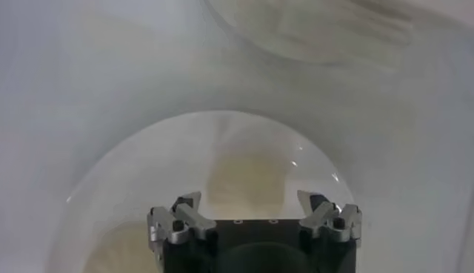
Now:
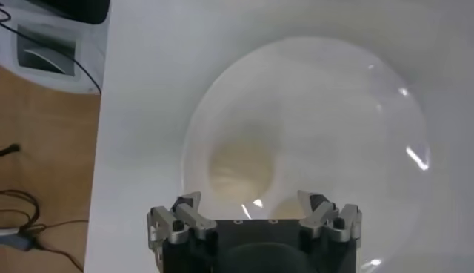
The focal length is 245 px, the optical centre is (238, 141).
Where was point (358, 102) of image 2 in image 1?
[286, 184]
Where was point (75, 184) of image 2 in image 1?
out of view
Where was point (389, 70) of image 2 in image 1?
[321, 153]
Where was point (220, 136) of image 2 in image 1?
[110, 221]
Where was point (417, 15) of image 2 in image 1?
[356, 90]
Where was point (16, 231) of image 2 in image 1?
out of view
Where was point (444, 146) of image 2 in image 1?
[380, 233]
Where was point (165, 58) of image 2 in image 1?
[44, 117]
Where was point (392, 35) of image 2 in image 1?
[329, 109]
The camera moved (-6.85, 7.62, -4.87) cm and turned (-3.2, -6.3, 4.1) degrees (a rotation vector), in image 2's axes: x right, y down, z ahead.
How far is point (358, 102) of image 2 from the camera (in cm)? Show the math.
In image 1: (286, 184)
Lens distortion: small
With the camera's turn undone = (286, 184) rotated by (3.2, 6.3, -4.1) degrees = (317, 166)
Shift in y = 166 - 102 = 64 px
Pixels from centre = 166 - 141 = 25 px
Depth = (focal length * move down - pixels from centre * move ahead) / shift = (245 * 7.62 - 25 * (-4.87)) / 64 = (1866.9 - (-121.75)) / 64 = 1988.65 / 64 = 31.1 cm
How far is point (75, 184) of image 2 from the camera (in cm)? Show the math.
In image 1: out of view, so can't triangulate
Depth by eye ~ 100.4 cm
